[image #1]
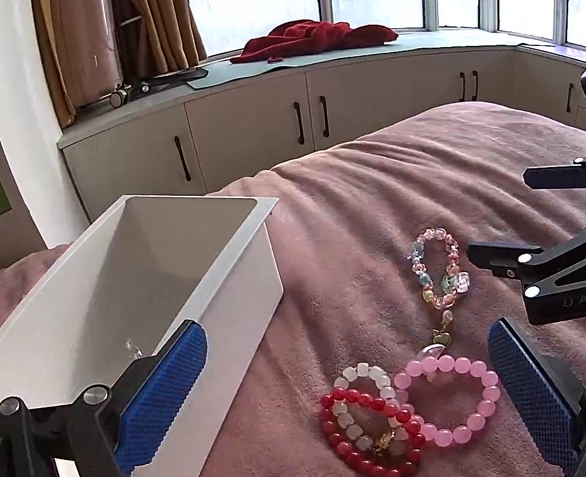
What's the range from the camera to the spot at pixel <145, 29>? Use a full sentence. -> From where the picture was taken, the spot at pixel <145, 29> is about 38.3 in away.
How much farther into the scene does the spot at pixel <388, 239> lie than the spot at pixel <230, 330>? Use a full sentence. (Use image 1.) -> Along the viewing axis, the spot at pixel <388, 239> lies beyond the spot at pixel <230, 330> by 4.4 in.
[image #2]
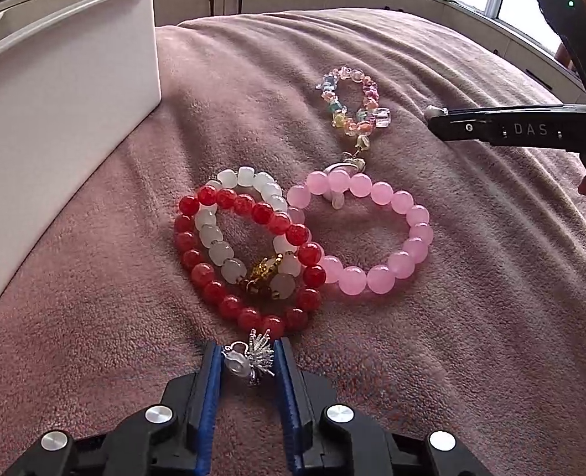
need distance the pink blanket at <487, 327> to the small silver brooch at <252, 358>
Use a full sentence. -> The distance from the pink blanket at <487, 327> to the small silver brooch at <252, 358> is 4.0 in.
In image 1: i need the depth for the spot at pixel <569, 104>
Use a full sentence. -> From the lens, the spot at pixel <569, 104> is about 41.2 in away.
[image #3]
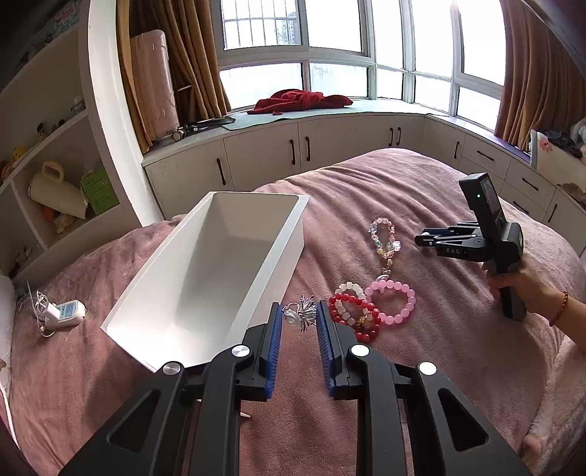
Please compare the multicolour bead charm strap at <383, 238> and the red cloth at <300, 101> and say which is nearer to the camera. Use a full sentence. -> Looking at the multicolour bead charm strap at <383, 238> and the red cloth at <300, 101>, the camera sits closer to the multicolour bead charm strap.
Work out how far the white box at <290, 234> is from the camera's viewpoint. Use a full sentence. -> By my estimate, the white box at <290, 234> is 10.4 in from the camera.
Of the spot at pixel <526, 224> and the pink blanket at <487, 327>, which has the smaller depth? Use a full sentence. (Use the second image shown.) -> Looking at the spot at pixel <526, 224> and the pink blanket at <487, 327>, what sits nearer the lens is the pink blanket at <487, 327>.
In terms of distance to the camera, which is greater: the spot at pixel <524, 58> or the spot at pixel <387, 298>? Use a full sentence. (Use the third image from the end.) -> Comparing the spot at pixel <387, 298> and the spot at pixel <524, 58>, the more distant object is the spot at pixel <524, 58>.
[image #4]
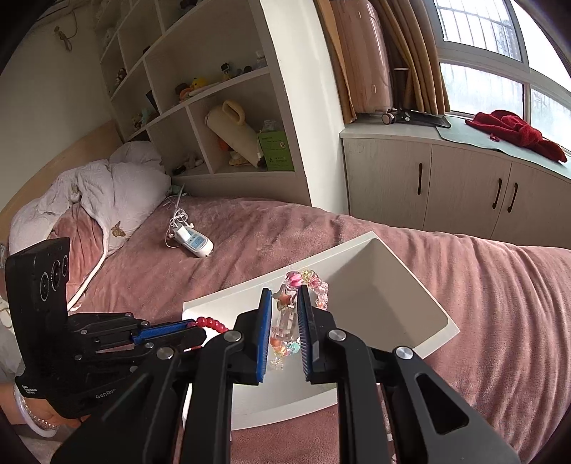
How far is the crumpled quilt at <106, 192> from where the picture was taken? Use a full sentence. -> From the lens, the crumpled quilt at <106, 192> is about 24.6 in away.
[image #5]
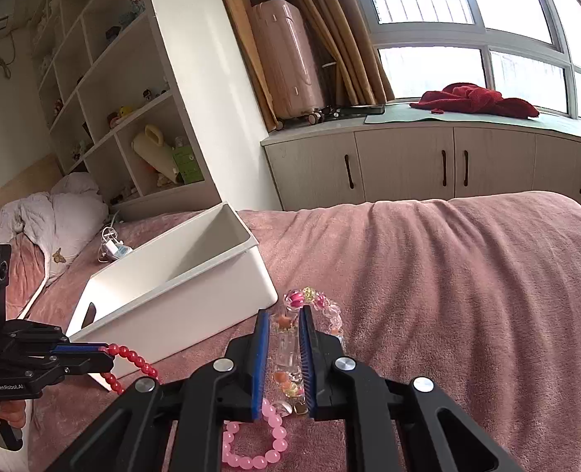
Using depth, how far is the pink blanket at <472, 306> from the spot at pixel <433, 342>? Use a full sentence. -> The pink blanket at <472, 306> and the spot at pixel <433, 342> sit about 2.3 in from each other.
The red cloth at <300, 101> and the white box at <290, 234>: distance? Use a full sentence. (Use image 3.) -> The actual distance between the red cloth at <300, 101> and the white box at <290, 234> is close to 44.8 in.
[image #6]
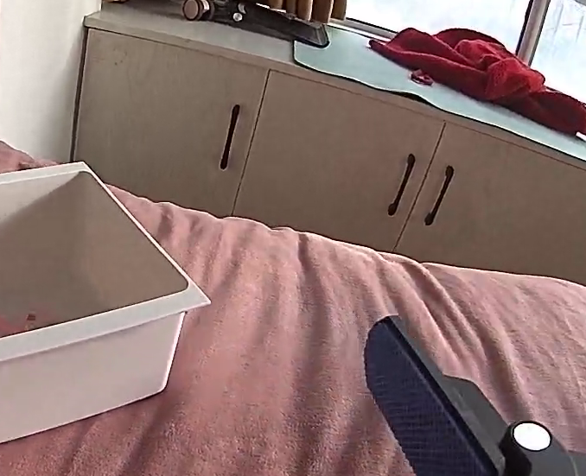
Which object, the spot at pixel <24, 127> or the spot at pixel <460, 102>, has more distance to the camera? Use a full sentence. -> Of the spot at pixel <24, 127> and the spot at pixel <460, 102>, the one sitting further away is the spot at pixel <460, 102>.
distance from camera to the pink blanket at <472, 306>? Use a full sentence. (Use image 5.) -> The range from the camera to the pink blanket at <472, 306> is 7.9 in.
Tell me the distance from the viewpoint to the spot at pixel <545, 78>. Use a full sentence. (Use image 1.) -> By my estimate, the spot at pixel <545, 78> is 43.2 in from the camera.
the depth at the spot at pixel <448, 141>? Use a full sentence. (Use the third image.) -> Seen from the camera, the spot at pixel <448, 141> lies at a depth of 45.3 in.
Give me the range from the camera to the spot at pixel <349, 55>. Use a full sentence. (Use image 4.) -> The spot at pixel <349, 55> is at a depth of 25.5 in.
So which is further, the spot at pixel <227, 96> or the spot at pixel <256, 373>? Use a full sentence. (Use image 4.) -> Checking the spot at pixel <227, 96> against the spot at pixel <256, 373>, the farther from the camera turns out to be the spot at pixel <227, 96>.
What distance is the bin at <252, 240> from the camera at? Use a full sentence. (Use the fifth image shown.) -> From where the picture was taken, the bin at <252, 240> is about 10.6 in away.
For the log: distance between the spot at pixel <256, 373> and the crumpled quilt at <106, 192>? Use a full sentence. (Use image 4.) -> The estimated distance from the crumpled quilt at <106, 192> to the spot at pixel <256, 373> is 35.6 in.
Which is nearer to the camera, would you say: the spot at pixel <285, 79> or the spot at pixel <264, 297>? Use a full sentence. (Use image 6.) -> Comparing the spot at pixel <285, 79> with the spot at pixel <264, 297>, the nearer to the camera is the spot at pixel <264, 297>.
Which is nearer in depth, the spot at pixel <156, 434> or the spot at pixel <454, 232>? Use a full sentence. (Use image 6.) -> Of the spot at pixel <156, 434> and the spot at pixel <454, 232>, nearest the camera position is the spot at pixel <156, 434>.
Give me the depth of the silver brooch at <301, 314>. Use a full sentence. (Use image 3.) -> From where the picture was taken, the silver brooch at <301, 314> is about 5.0 in away.
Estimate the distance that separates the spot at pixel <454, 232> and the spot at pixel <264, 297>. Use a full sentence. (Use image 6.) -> The direct distance between the spot at pixel <454, 232> and the spot at pixel <264, 297> works out to 28.8 in.
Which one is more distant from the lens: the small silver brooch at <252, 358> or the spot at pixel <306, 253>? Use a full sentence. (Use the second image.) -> Depth comparison of the small silver brooch at <252, 358> and the spot at pixel <306, 253>: the farther is the spot at pixel <306, 253>.
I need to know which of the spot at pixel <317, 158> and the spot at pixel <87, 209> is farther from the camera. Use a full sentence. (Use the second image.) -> Of the spot at pixel <317, 158> and the spot at pixel <87, 209>, the more remote from the camera is the spot at pixel <317, 158>.
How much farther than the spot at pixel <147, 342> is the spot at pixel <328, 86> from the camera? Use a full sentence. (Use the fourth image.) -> From the camera, the spot at pixel <328, 86> is more distant than the spot at pixel <147, 342> by 19.9 in.
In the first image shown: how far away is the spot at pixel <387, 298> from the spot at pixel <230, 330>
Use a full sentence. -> From the spot at pixel <230, 330> to the spot at pixel <387, 298> it is 5.3 in.
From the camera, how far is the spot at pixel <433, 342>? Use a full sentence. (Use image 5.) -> Seen from the camera, the spot at pixel <433, 342> lies at a depth of 7.5 in.
